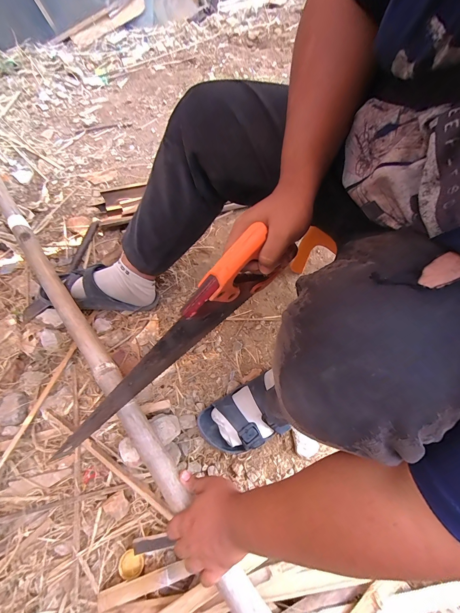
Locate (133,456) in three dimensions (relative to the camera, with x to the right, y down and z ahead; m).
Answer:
(-0.170, 0.263, 0.472)

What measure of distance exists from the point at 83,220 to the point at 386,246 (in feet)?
2.92

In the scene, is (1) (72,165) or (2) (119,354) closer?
(2) (119,354)

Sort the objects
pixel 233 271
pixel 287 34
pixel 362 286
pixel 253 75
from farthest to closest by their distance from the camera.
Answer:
1. pixel 287 34
2. pixel 253 75
3. pixel 233 271
4. pixel 362 286

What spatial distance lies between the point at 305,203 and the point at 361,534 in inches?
12.04

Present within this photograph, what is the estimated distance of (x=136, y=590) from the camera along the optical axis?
0.42 m

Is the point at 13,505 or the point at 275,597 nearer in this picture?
the point at 275,597

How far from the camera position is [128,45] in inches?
68.56

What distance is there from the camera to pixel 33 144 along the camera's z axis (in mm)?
1170

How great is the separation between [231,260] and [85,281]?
0.48 m

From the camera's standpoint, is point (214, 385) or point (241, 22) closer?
point (214, 385)

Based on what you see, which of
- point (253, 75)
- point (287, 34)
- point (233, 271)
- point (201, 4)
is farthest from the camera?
point (201, 4)

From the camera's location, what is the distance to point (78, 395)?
575mm

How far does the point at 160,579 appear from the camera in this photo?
1.386 feet

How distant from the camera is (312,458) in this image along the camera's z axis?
1.746 feet

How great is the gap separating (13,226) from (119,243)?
0.27 meters

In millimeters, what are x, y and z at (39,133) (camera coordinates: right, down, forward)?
(-892, -809, 1254)

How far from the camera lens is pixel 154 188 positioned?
1.675 ft

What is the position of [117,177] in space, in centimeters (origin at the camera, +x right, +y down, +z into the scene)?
(-41.9, -48.1, 100.1)

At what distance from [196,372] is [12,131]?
149.8 cm

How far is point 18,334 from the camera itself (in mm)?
647

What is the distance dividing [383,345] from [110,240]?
84.0 cm

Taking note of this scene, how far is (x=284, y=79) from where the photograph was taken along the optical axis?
1.43 meters
